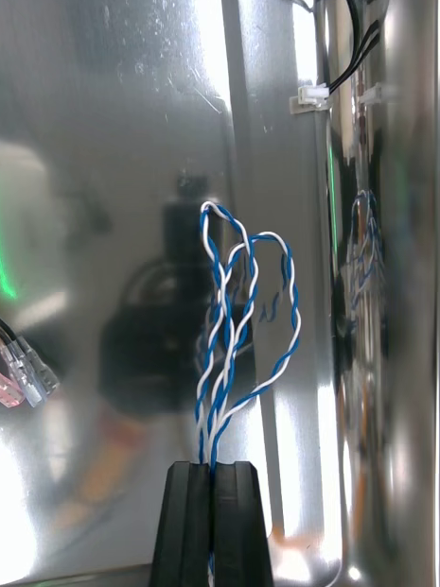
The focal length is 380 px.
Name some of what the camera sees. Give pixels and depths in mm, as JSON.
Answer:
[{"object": "metal tray", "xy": [108, 132], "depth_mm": 113}, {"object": "white connector", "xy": [312, 97], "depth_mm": 114}]

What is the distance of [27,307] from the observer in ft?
0.399

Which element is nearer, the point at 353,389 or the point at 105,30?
the point at 105,30

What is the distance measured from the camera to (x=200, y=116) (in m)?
0.114

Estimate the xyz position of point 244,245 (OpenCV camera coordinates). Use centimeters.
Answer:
(0.8, -1.6, 12.3)

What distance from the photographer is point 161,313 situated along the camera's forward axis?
125 mm

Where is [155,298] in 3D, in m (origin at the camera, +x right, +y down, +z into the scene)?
(-0.021, 0.002, 0.124)

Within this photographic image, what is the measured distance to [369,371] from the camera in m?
0.128

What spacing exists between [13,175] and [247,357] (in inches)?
3.77

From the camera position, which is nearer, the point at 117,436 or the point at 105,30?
the point at 105,30

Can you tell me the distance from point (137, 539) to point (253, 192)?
0.135 meters

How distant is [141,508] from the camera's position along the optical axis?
13.9 centimetres

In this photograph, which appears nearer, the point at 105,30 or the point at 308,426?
the point at 105,30

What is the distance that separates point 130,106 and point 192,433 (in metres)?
0.111

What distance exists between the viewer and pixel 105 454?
0.134 metres

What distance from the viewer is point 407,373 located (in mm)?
114

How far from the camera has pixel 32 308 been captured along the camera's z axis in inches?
4.80

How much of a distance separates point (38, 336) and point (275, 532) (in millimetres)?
117
